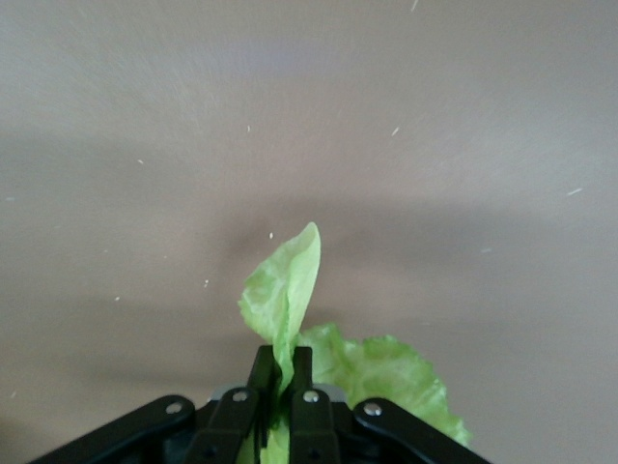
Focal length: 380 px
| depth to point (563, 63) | 184 mm |
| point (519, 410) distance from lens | 223 mm |
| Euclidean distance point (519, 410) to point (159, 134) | 253 mm |
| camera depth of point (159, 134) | 172 mm |
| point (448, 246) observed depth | 197 mm |
